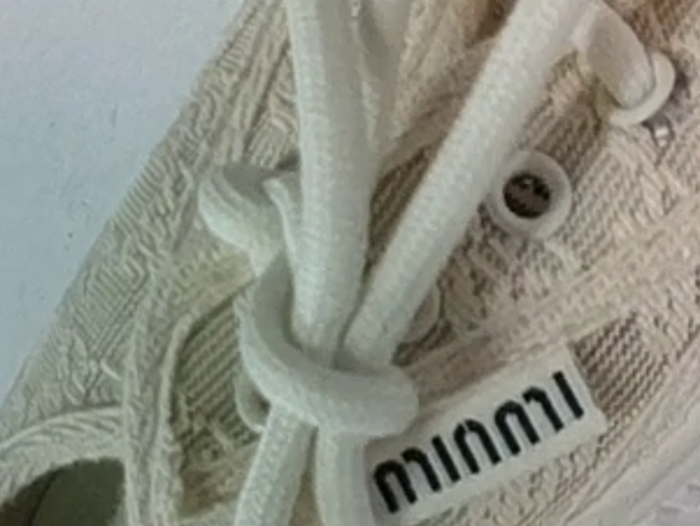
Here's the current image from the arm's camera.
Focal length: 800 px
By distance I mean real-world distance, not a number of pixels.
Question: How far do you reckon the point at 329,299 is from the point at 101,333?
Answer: Around 3.9 centimetres.

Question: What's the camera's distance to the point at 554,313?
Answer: Around 7.4 centimetres.

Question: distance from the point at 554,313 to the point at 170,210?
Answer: Around 4.6 centimetres.

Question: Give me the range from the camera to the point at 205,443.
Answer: Around 8.0 centimetres.

